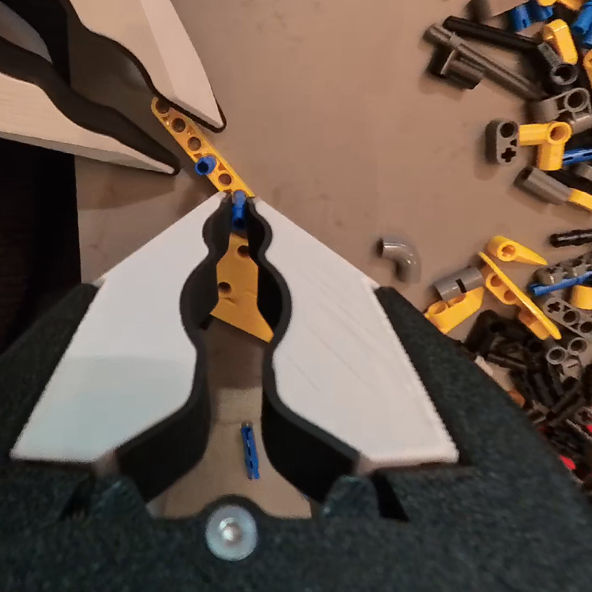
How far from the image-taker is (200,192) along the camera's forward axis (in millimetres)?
162

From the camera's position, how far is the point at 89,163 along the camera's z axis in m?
0.15

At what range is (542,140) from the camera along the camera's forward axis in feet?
0.52

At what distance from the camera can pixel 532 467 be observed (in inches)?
2.79

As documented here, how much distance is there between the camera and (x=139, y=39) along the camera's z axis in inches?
4.09

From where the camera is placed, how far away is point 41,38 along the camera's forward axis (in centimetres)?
13.5

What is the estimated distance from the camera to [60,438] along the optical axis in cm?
6.5

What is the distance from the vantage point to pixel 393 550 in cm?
5.6

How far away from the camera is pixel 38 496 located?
0.06 meters
